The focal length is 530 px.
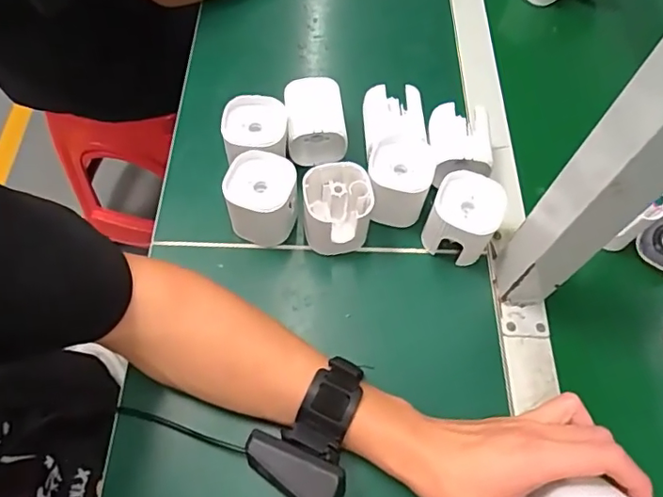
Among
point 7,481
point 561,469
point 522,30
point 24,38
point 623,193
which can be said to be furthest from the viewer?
point 522,30

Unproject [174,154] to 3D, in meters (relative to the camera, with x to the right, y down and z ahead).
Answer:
(-0.157, -0.095, 0.524)

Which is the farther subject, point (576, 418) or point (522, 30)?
point (522, 30)

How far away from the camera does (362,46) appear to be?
1.949 feet

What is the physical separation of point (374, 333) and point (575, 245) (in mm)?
183

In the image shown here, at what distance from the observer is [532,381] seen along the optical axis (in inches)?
16.58

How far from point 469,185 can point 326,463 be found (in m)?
0.239

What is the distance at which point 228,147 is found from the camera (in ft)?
1.438

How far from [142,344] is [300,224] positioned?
0.165 metres

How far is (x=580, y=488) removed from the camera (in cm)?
33.4

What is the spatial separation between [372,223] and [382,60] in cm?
23.1

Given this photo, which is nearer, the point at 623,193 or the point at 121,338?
the point at 623,193

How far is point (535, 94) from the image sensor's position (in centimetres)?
75.2

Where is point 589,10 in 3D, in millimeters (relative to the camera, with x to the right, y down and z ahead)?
(335, -309, 660)

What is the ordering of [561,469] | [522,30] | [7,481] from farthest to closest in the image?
[522,30]
[7,481]
[561,469]

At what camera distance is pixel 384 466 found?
1.159 ft

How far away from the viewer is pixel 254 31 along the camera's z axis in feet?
1.931

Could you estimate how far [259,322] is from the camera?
1.247 feet

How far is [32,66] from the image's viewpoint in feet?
2.254

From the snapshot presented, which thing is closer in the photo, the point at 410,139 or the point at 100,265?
the point at 100,265

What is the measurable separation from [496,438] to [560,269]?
13.5 cm

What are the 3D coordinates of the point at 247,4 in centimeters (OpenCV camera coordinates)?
(-9.9, -28.9, 60.4)

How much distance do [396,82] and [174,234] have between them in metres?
0.322
